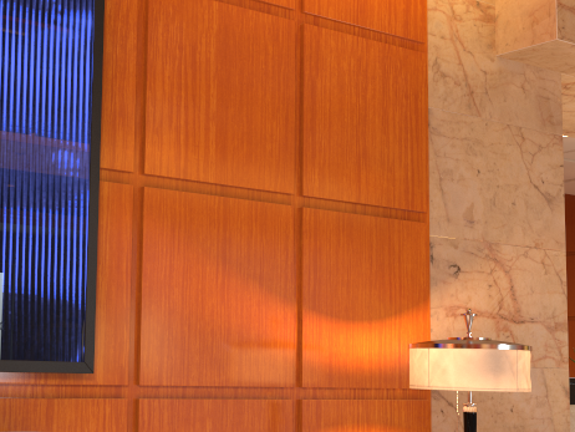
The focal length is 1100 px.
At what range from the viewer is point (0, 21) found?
3.78m

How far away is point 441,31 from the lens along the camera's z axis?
5436 mm

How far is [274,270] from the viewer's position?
4.55 meters

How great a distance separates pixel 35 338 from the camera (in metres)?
3.75

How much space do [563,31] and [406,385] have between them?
1.86 meters

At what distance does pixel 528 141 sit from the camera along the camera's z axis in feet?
19.0

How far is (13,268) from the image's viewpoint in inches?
146

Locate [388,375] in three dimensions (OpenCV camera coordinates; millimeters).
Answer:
(438, 697, 4911)

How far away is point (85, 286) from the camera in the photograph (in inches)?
153

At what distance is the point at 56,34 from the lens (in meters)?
3.92

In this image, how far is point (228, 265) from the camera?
14.4 ft

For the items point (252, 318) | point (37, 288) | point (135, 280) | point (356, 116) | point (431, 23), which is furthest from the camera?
point (431, 23)

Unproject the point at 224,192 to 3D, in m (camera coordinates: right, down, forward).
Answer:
(-0.25, -0.10, 4.45)

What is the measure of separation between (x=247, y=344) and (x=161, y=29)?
1292mm

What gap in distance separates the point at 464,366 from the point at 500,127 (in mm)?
1837

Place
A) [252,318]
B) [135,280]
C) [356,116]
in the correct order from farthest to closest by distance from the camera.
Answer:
[356,116], [252,318], [135,280]

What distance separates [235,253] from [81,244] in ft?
2.44

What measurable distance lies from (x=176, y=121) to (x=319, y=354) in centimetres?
116

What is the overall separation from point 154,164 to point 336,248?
0.98 meters

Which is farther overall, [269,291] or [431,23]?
[431,23]

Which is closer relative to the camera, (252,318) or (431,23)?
(252,318)

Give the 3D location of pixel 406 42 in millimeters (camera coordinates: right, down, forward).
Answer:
(544, -802, 5231)

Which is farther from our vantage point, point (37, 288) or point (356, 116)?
point (356, 116)
